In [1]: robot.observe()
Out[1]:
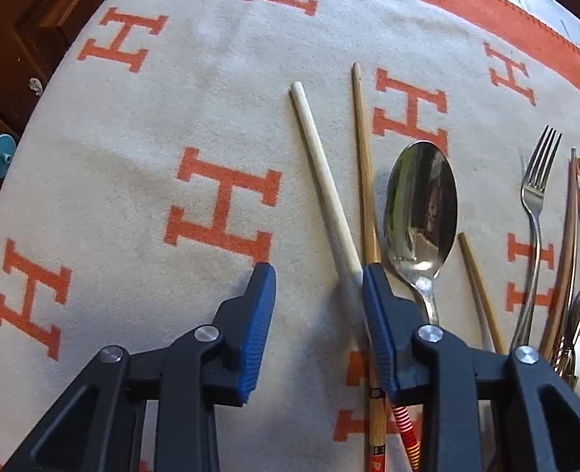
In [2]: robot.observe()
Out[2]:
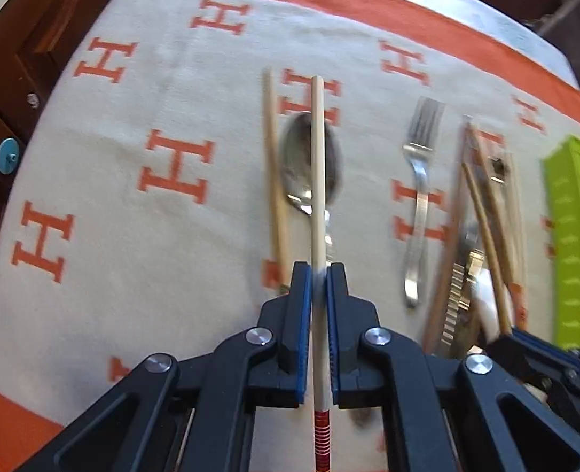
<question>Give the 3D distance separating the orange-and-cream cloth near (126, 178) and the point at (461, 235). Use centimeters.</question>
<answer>I get 23.8 cm.</answer>
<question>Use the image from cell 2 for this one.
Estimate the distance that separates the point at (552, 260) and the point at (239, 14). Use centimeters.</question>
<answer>I'd say 37.0 cm.</answer>
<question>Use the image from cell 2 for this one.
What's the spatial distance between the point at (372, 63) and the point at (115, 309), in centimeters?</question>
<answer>Somewhere around 27.1 cm.</answer>
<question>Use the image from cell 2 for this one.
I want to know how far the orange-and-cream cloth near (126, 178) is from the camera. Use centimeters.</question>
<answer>It's 19.1 cm away.</answer>
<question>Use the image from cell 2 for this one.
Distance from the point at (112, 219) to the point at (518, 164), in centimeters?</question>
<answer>Roughly 34.5 cm.</answer>
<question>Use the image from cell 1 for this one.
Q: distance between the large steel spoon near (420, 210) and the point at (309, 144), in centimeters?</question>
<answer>Roughly 5.8 cm in a straight line.</answer>
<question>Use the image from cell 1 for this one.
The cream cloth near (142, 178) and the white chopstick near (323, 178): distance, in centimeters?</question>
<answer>About 8.2 cm, straight-line.</answer>
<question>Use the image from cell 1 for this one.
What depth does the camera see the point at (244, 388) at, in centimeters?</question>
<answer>Roughly 7.3 cm from the viewpoint.</answer>
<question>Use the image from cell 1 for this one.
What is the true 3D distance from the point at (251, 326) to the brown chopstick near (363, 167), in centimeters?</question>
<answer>My estimate is 9.3 cm.</answer>
